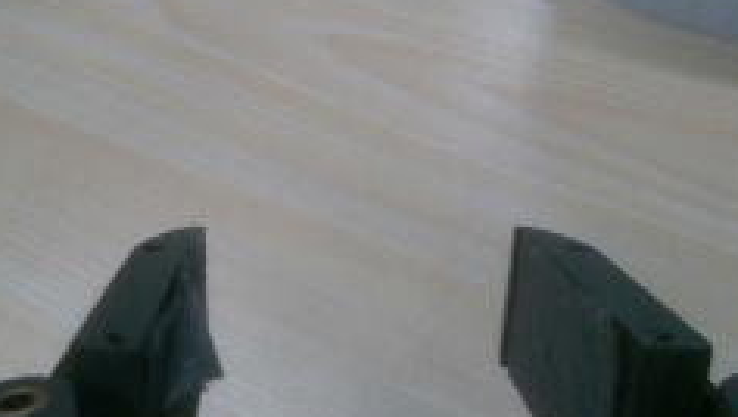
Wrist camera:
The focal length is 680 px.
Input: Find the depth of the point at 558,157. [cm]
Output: 17.9
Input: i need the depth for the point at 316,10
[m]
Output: 0.224
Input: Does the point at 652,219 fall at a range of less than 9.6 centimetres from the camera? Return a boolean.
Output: False
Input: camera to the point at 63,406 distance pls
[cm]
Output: 6.1
